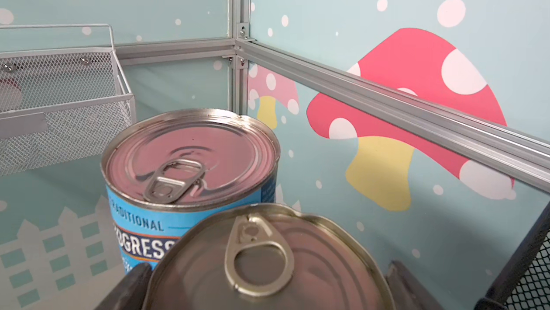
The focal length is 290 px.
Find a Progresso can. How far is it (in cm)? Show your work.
Location: (190, 163)
Endpoints: (111, 212), (267, 128)
Apparent size = √((267 − 111)² + (212 − 128)²) = 177 px
Real size ≈ 8.5 cm
Depth = focal length × real size / apparent size = 290 × 8.5 / 177 = 13.9 cm
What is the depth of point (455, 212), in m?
0.341
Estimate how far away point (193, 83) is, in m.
0.613
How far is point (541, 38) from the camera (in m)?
0.257
